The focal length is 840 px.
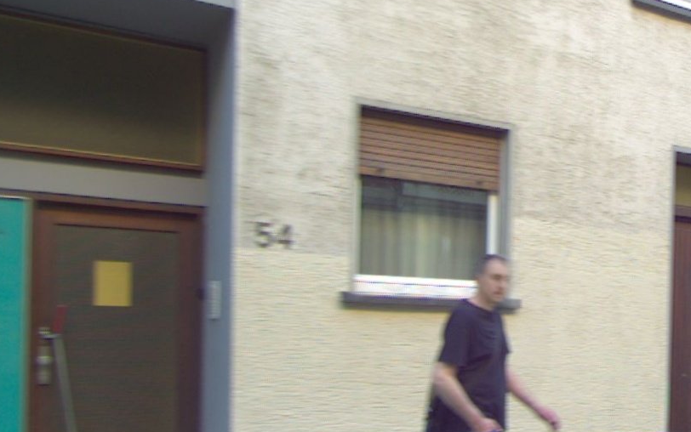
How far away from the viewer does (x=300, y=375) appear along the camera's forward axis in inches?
226

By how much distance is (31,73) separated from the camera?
20.3 ft

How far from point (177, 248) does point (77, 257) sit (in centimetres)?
64

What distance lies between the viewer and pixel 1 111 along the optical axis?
6127 millimetres

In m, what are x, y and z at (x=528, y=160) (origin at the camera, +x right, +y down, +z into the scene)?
(1.41, -0.44, 6.51)

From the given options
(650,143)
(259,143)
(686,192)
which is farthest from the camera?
(686,192)

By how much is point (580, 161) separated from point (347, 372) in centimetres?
255

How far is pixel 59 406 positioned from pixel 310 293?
185cm

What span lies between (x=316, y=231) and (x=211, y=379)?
120 centimetres

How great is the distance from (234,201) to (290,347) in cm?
97

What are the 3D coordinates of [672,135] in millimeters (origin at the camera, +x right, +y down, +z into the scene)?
(2819, -710, 7029)

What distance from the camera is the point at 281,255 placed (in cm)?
576

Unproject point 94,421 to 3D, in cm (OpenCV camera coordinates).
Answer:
(-169, 138, 619)

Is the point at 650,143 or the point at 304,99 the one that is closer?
the point at 304,99

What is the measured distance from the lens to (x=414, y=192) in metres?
6.60

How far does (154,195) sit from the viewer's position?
21.1ft

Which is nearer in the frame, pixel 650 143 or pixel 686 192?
pixel 650 143

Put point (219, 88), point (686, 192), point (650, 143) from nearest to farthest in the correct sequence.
1. point (219, 88)
2. point (650, 143)
3. point (686, 192)

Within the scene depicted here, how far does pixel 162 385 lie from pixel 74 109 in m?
1.90

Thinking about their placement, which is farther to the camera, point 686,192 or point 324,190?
point 686,192

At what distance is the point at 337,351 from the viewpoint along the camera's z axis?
5.86 metres

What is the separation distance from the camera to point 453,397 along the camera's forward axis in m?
4.08

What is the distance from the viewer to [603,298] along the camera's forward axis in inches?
262
